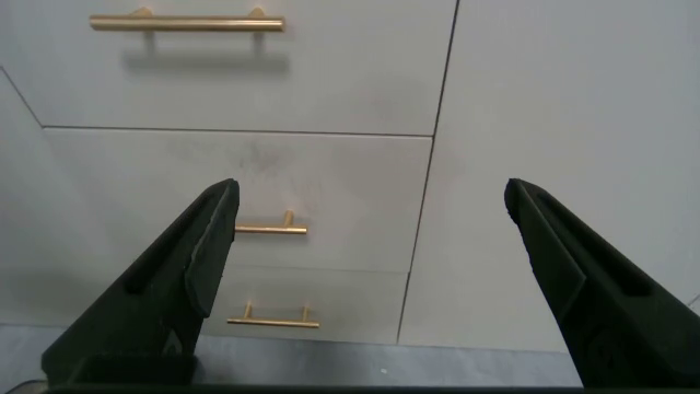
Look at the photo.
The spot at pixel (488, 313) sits 55cm from the camera.
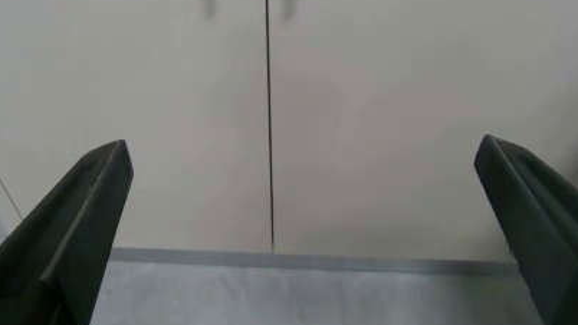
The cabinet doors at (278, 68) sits 54cm from the camera.
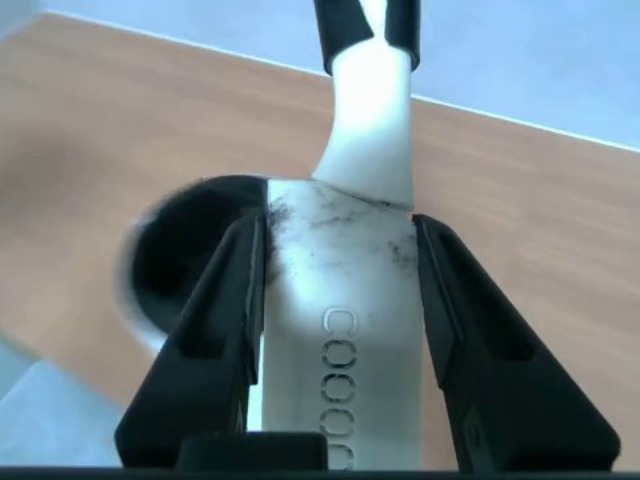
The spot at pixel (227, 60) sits 82cm from the camera.
